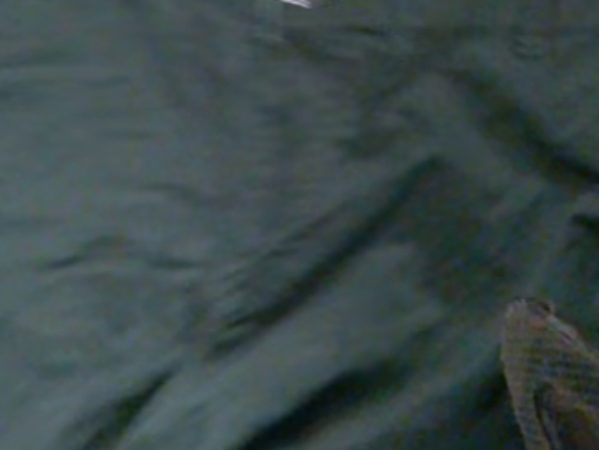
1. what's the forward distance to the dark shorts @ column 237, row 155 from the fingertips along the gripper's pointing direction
about 207 millimeters
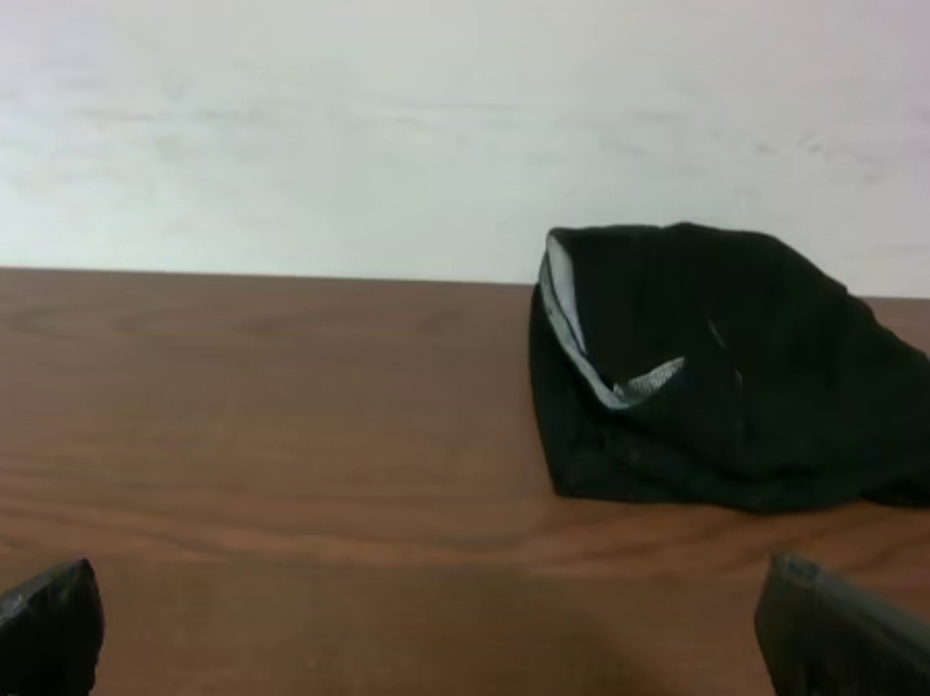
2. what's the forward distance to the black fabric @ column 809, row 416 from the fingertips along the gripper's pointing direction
about 277 millimeters
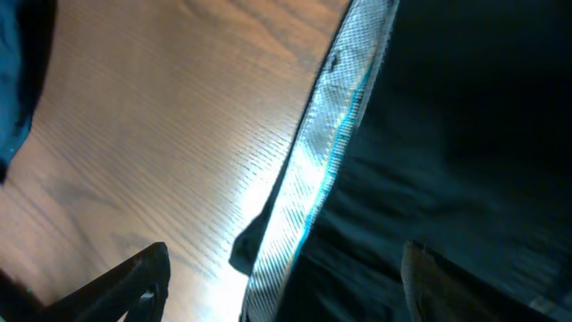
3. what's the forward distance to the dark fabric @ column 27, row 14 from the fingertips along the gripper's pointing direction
about 199 millimeters
